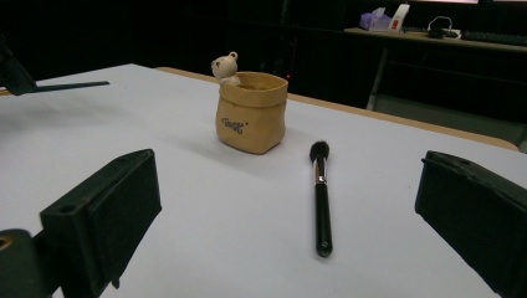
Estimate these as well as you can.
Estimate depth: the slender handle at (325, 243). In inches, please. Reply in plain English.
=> Relative to the camera, the slender handle at (325, 243) sits at a depth of 7.4 inches.
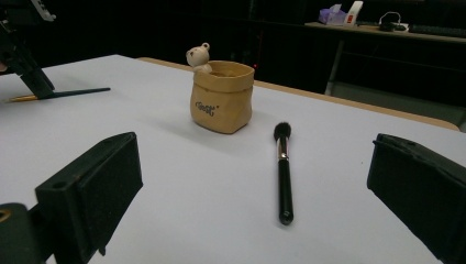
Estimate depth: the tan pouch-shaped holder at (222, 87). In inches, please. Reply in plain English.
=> Relative to the camera, the tan pouch-shaped holder at (222, 87) sits at a depth of 11.0 inches.
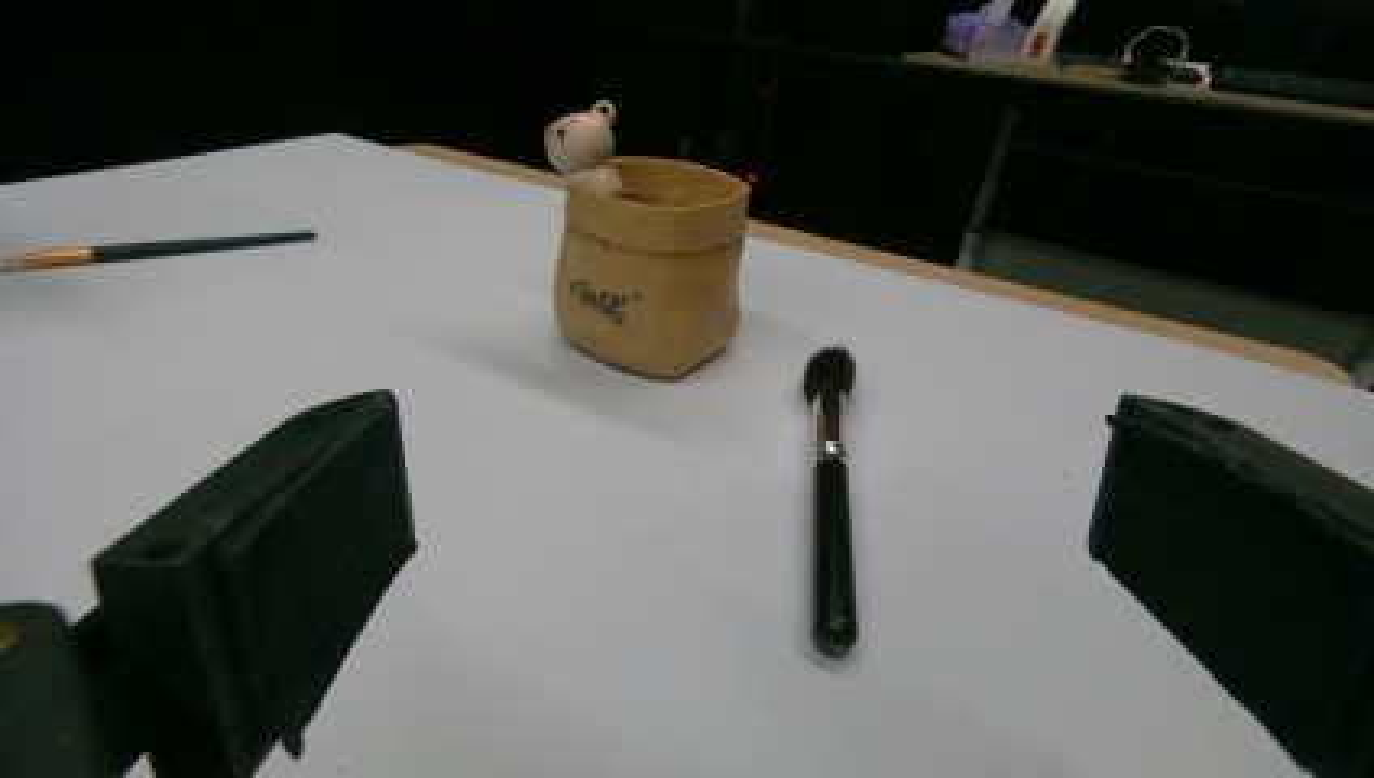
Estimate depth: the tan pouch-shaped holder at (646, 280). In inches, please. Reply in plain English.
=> Relative to the camera, the tan pouch-shaped holder at (646, 280) sits at a depth of 11.1 inches.
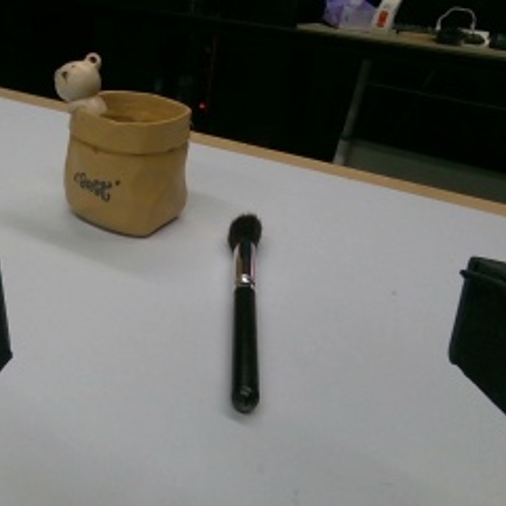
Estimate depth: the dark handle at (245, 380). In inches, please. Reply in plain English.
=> Relative to the camera, the dark handle at (245, 380) sits at a depth of 7.4 inches.
